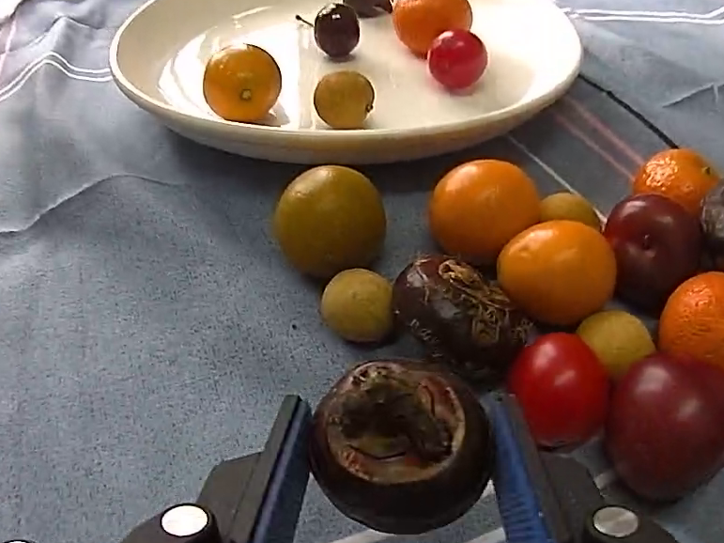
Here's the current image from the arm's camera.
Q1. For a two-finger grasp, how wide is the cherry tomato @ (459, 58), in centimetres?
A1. Approx. 3.0 centimetres.

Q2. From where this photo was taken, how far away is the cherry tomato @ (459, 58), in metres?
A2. Approx. 0.272 metres.

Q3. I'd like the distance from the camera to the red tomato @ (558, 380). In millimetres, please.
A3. Approx. 145 millimetres.

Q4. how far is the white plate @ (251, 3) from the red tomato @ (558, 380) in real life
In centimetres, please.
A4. Approx. 32.5 centimetres.

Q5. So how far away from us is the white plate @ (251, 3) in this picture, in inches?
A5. Approx. 13.8 inches.

